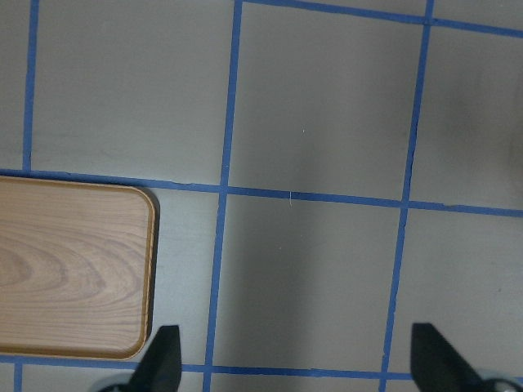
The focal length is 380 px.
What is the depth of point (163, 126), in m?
0.474
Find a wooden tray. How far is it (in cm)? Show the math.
Position in the image: (66, 269)
Edges: (70, 355), (78, 183)
Apparent size = √((78 − 70)² + (355 − 183)²) = 172 px
True size ≈ 22.2 cm
Depth = focal length × true size / apparent size = 380 × 22.2 / 172 = 49.0 cm
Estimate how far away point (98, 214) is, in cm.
47.4
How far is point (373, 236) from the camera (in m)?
0.505
